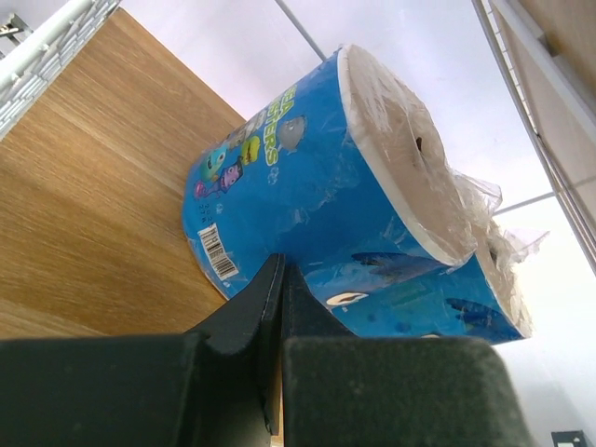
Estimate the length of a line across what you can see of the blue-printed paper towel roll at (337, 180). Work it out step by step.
Actual span ≈ 12.1 cm
Opposite edges: (188, 238), (440, 141)
Span in the image = √((440 - 188)² + (238 - 141)²) = 270 px
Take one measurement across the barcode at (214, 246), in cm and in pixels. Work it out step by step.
Actual span ≈ 2.4 cm
Opposite edges: (205, 228), (229, 277)
Span in the image = √((229 - 205)² + (277 - 228)²) = 55 px
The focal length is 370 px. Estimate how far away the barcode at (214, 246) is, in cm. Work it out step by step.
Distance from the camera = focal length × actual span / span in the image = 370 × 2.4 / 55 = 16.1 cm
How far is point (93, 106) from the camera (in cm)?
16.4
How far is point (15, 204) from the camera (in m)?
0.12
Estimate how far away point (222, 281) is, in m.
0.16
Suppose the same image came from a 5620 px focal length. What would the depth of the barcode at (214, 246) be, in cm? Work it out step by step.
Distance from the camera = focal length × actual span / span in the image = 5620 × 2.4 / 55 = 245.2 cm
